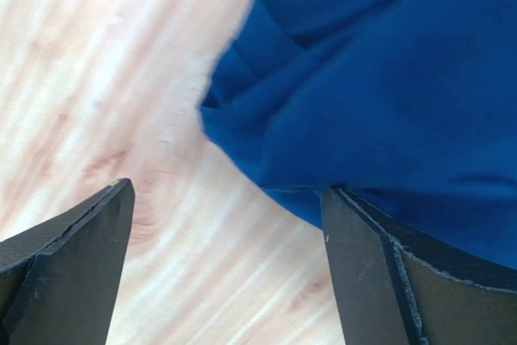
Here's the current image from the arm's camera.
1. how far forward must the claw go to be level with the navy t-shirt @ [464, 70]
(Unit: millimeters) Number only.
41
